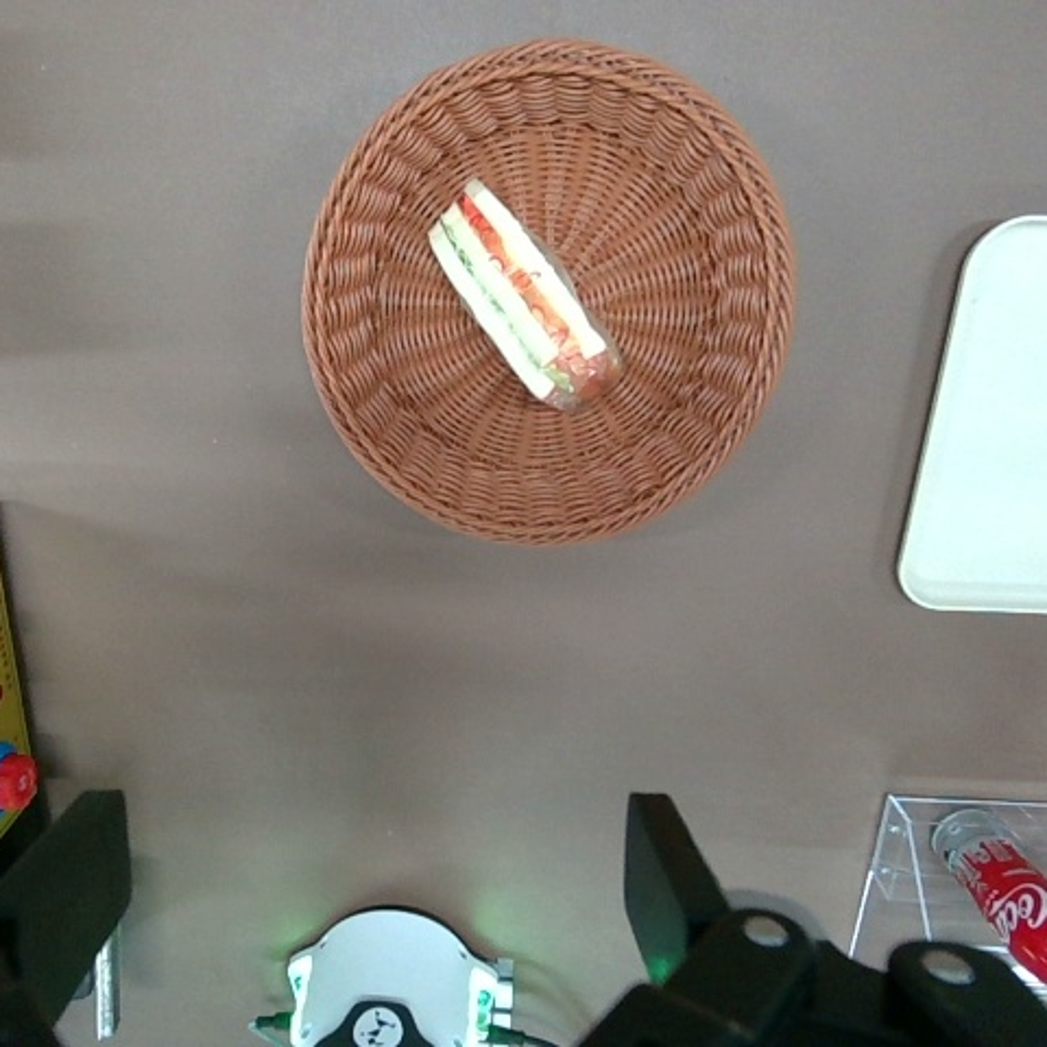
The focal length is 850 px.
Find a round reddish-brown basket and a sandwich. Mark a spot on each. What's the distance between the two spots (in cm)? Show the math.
Round reddish-brown basket: pixel (398, 395), depth ≈ 57.1 cm
Sandwich: pixel (524, 297), depth ≈ 46.2 cm
Gap in the image plane ≈ 8.3 cm
Depth gap = 57.1 - 46.2 = 10.9 cm
Straight-line distance = √(gap in the image plane² + depth gap²) = √(8.3² + 10.9²) = 13.7 cm
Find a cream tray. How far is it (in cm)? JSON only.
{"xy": [1043, 413], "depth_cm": 55.7}
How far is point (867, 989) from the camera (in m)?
0.10
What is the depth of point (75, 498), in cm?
62.6
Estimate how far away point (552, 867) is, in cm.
71.5
